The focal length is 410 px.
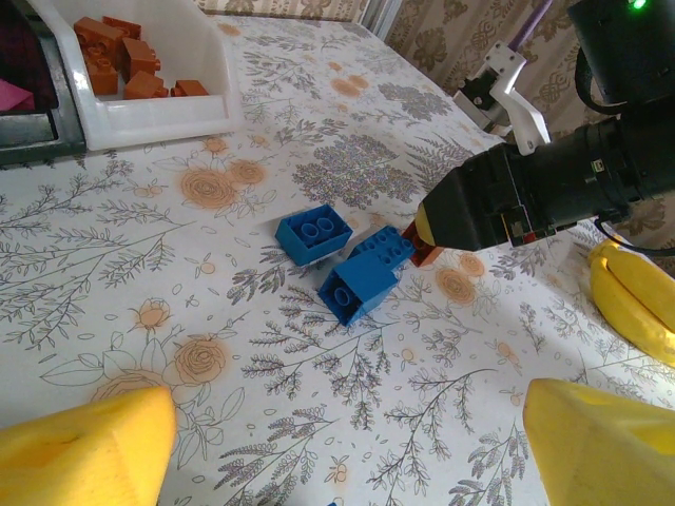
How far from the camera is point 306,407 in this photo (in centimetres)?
23.5

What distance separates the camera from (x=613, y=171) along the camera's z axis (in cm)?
23.5

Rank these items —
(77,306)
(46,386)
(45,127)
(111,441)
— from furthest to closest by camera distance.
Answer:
1. (45,127)
2. (77,306)
3. (46,386)
4. (111,441)

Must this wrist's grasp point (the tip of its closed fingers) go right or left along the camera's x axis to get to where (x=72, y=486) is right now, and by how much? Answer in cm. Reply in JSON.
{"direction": "left", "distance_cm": 4.3}

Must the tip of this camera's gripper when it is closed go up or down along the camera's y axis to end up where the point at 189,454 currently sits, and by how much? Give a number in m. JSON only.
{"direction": "down", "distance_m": 0.063}

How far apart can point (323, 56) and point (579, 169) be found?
0.42 meters

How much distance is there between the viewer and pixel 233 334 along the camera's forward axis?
0.25 meters

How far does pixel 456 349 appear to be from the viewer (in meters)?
0.31

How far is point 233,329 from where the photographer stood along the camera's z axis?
9.82 inches

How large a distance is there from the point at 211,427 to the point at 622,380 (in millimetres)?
353

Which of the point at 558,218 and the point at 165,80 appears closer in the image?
the point at 558,218

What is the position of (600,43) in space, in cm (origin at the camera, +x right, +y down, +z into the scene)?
(13.4, -10.8, 20.9)

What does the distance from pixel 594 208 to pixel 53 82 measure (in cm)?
33.4

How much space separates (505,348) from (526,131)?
0.553 ft

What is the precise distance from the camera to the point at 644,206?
571mm

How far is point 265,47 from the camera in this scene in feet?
1.68

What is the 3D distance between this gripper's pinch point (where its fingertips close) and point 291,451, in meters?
0.14

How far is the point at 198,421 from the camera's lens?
0.684ft

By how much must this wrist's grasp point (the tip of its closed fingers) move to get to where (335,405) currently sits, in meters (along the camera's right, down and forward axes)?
(-0.005, 0.056, 0.150)

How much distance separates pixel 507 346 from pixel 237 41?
0.45 m

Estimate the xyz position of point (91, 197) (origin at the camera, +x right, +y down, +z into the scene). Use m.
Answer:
(-0.165, -0.037, 0.270)

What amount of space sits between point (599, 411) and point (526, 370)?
277 millimetres

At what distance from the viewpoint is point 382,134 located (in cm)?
48.4

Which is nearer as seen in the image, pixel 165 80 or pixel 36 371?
pixel 36 371

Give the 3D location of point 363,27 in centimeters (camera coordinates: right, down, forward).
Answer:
(3.9, -39.2, 70.8)

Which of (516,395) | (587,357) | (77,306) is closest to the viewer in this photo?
(77,306)

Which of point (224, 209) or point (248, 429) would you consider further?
point (224, 209)
